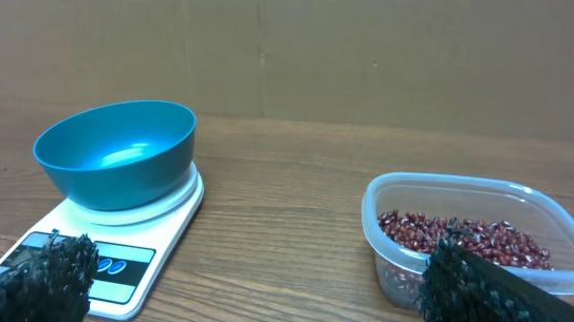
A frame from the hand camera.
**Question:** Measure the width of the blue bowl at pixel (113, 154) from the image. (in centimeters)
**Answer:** roughly 14 cm

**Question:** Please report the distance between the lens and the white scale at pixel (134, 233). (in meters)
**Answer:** 0.34 m.

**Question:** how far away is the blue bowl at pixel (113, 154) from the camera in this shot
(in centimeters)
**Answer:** Close to 44 cm.

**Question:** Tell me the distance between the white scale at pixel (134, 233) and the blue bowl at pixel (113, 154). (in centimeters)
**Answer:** Straight line: 14 cm.

